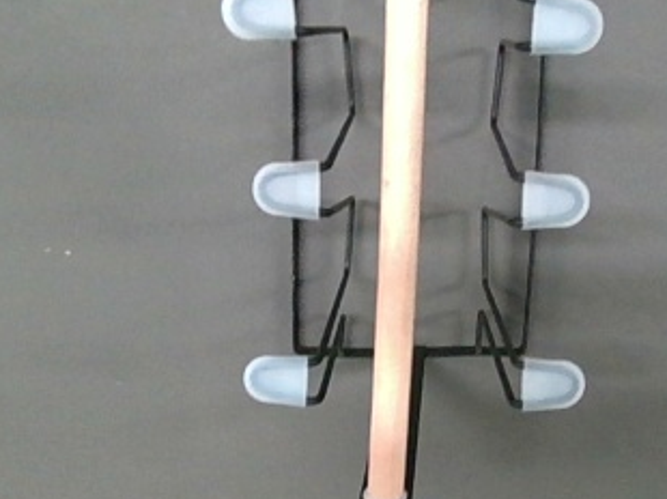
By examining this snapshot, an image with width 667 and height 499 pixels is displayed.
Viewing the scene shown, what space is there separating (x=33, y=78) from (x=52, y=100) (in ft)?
0.047

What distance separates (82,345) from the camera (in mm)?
499

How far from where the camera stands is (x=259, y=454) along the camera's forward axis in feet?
1.645

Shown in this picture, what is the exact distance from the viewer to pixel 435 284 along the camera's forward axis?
1.531 ft

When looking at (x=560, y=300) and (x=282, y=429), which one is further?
(x=282, y=429)

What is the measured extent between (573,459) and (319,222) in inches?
8.08

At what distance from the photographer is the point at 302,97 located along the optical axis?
1.488 ft

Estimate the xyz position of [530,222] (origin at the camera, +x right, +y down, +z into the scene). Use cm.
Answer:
(7.3, -1.0, 30.4)

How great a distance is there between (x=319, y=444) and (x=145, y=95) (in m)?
0.220

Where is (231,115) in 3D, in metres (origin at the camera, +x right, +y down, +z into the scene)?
(-0.053, -0.071, 0.460)

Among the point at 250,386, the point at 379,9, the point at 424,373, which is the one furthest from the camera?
the point at 424,373

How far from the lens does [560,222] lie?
30.2 centimetres

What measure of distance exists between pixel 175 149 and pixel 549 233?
0.209 m

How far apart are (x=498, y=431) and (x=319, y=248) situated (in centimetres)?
15.0

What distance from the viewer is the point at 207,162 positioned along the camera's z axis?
467 mm

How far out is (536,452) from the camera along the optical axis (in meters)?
0.481

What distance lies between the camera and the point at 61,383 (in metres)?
0.505

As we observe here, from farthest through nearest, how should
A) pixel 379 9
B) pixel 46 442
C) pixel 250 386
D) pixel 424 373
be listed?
pixel 46 442, pixel 424 373, pixel 379 9, pixel 250 386

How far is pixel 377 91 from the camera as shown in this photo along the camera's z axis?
448 millimetres

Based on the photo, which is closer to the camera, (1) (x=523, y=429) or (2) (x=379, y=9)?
(2) (x=379, y=9)

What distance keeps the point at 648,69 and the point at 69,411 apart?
382 millimetres

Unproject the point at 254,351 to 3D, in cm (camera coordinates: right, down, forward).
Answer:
(-4.4, 5.9, 48.8)

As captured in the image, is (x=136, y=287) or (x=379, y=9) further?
(x=136, y=287)
